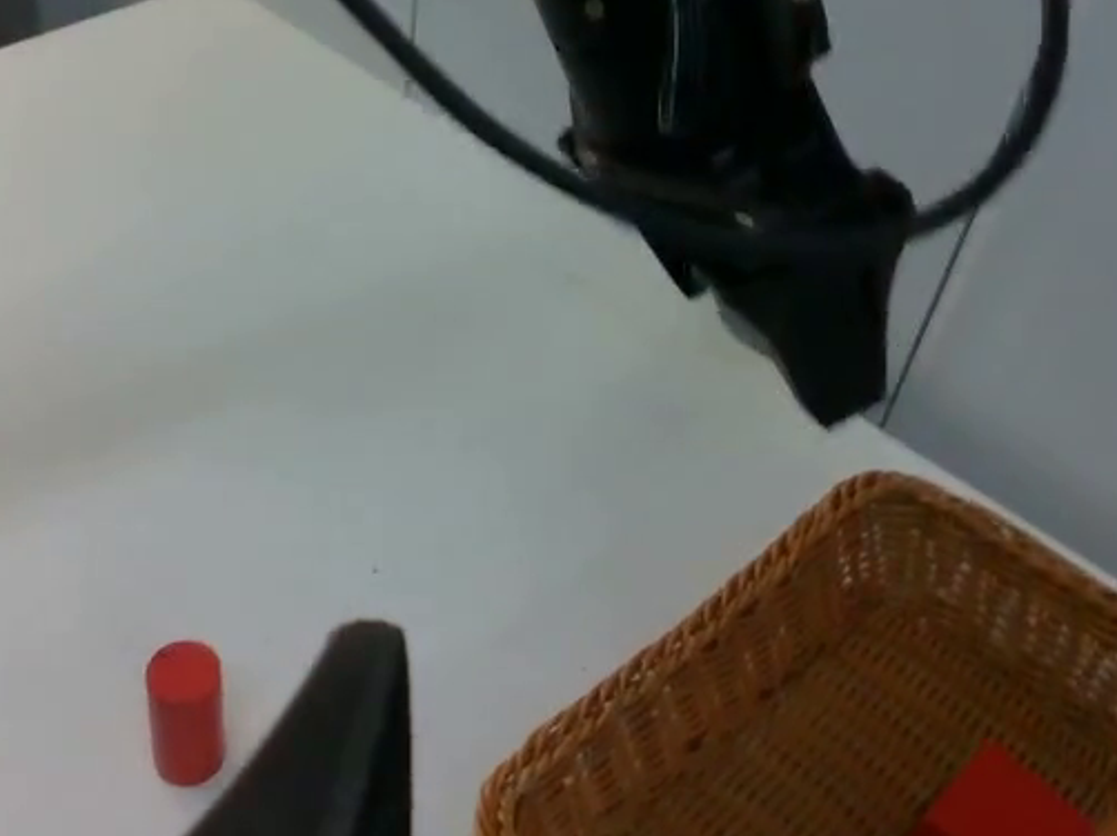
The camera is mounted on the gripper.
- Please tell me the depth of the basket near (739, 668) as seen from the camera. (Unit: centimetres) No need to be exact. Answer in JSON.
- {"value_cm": 58}
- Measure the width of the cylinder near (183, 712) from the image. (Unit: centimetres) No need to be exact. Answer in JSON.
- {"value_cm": 3}
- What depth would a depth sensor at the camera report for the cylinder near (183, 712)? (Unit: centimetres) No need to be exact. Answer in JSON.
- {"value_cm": 52}
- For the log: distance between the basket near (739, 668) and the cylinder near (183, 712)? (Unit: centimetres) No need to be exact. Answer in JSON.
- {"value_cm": 23}
